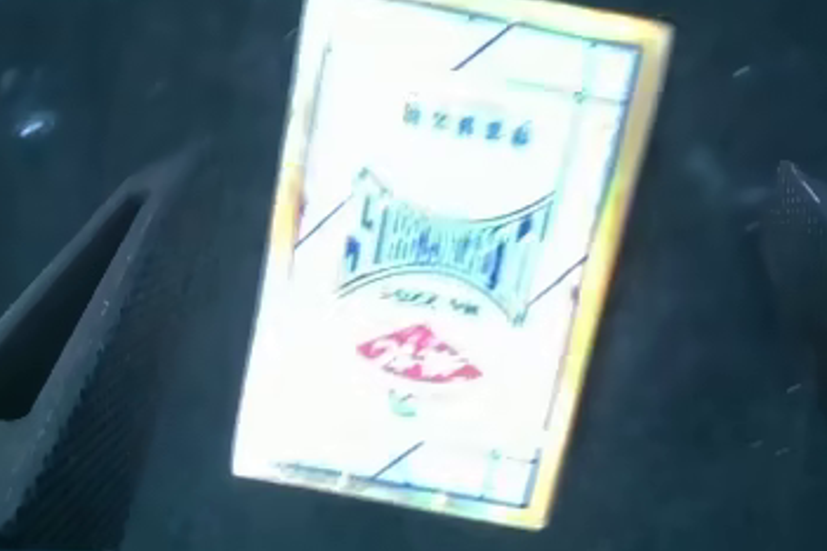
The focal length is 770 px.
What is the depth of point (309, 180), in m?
0.13
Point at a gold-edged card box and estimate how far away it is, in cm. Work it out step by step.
Position in the image: (455, 297)
Endpoints: (273, 214), (608, 278)
Size in the image = √((608 - 273)² + (278 - 214)²) = 341 px
Actual size ≈ 5.9 cm
Depth = focal length × actual size / size in the image = 770 × 5.9 / 341 = 13.3 cm
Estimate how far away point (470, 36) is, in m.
0.12
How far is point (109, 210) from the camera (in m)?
0.10
